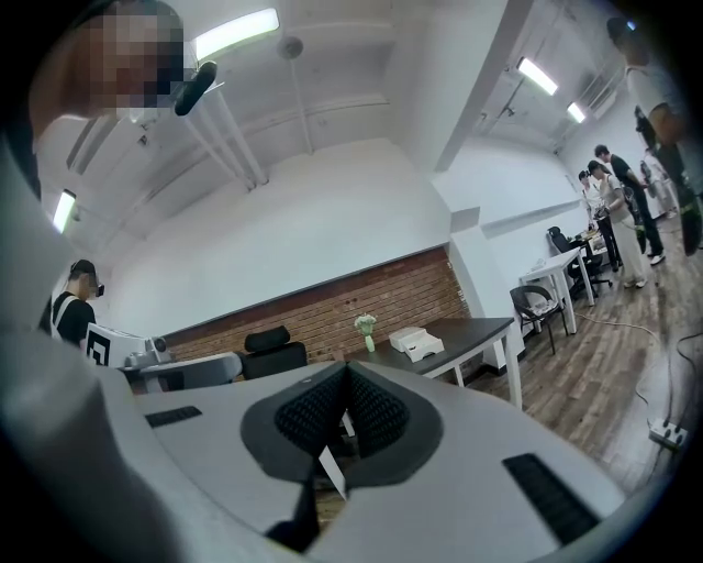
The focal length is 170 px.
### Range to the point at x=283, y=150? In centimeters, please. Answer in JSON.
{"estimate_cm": 161.3}

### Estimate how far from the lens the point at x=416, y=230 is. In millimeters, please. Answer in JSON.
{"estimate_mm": 1495}

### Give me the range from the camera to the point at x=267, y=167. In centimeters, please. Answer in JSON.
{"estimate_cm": 170.9}

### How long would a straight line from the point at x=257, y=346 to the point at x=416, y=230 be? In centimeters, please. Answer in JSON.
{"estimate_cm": 170.4}

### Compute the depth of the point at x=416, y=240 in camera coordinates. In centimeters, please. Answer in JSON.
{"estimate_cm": 147.5}

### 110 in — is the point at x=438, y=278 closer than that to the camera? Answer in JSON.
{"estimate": true}

